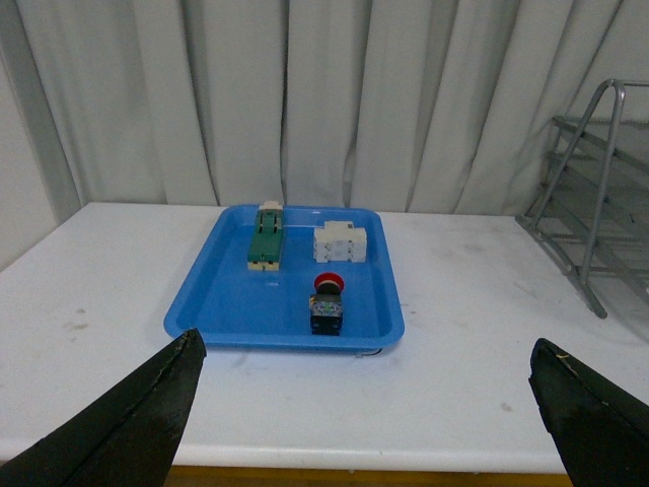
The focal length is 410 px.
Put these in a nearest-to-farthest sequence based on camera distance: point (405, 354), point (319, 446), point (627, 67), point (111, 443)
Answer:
point (111, 443), point (319, 446), point (405, 354), point (627, 67)

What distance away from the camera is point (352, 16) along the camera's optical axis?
0.556 m

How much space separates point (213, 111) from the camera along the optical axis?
0.638 metres

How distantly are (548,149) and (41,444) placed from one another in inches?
29.79

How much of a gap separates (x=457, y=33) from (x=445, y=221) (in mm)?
303

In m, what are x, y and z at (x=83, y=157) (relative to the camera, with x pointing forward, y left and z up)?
(0.695, 0.416, 0.159)

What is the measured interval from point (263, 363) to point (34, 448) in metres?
0.384

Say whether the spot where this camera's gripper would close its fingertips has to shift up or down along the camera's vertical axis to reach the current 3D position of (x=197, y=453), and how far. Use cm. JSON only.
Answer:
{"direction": "down", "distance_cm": 15.5}

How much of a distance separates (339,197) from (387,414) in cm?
42.7

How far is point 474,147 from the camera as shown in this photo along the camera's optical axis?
67.7 centimetres

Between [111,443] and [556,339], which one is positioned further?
[556,339]

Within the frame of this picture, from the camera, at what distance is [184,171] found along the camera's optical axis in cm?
70.0

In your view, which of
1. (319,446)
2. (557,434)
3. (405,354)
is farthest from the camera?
(405,354)

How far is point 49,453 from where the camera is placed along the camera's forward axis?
0.202ft

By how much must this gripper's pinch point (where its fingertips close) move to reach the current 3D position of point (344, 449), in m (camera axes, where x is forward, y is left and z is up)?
(0.250, -0.009, -0.153)

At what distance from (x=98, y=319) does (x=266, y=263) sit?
21.9cm

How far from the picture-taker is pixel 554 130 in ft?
2.115

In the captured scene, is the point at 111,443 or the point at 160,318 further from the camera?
the point at 160,318

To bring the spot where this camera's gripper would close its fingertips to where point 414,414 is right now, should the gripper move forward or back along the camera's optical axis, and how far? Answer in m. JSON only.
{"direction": "forward", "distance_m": 0.282}

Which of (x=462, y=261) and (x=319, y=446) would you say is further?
(x=462, y=261)

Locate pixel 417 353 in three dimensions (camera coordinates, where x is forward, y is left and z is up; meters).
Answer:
(0.452, -0.104, -0.116)

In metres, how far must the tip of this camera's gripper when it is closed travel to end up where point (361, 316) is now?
0.408

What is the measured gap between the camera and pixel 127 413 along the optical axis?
2.75 inches

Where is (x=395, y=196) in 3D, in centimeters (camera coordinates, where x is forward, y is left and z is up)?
(72.5, -12.8, 9.5)

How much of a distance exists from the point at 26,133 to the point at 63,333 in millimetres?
347

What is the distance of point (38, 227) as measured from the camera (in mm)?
641

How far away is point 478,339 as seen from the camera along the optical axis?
47.3cm
